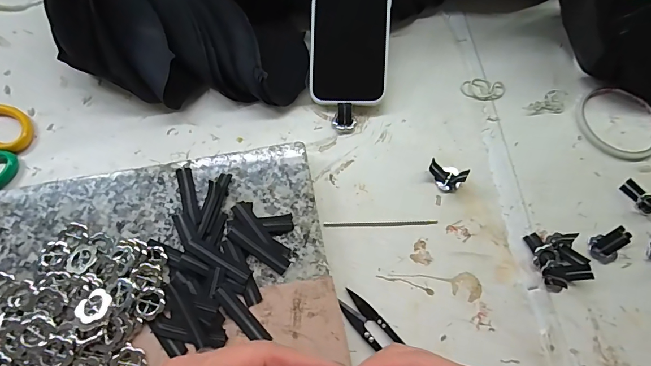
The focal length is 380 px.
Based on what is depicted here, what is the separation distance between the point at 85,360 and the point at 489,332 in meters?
0.317

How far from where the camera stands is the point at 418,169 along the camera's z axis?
382 millimetres

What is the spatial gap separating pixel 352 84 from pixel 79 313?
315mm

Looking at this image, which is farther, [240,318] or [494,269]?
[494,269]

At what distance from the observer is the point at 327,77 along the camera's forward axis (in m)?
0.403

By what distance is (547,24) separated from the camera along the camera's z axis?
0.456 meters

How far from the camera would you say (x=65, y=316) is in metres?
0.294

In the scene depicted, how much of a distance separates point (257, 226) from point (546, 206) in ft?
0.894

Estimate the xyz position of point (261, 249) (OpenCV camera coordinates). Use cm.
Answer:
(-5.3, 5.5, 32.0)

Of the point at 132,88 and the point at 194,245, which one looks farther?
the point at 132,88

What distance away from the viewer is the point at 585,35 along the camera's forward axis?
0.397 m

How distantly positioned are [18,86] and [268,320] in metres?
0.388

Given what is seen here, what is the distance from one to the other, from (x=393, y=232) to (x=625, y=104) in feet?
0.963

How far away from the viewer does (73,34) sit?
0.386 meters

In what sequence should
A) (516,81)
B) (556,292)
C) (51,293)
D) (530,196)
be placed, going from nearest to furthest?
(51,293)
(556,292)
(530,196)
(516,81)

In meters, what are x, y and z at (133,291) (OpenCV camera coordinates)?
(-0.153, 0.086, 0.305)

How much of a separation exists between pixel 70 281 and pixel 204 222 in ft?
0.364

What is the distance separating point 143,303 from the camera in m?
0.303

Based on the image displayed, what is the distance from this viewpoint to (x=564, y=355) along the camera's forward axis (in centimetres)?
31.4

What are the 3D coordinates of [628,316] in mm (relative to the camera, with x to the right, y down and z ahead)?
(260, 115, 329)

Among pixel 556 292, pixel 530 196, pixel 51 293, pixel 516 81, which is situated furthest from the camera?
pixel 516 81

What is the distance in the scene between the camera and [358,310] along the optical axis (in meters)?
0.329

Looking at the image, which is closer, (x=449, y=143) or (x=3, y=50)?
(x=449, y=143)
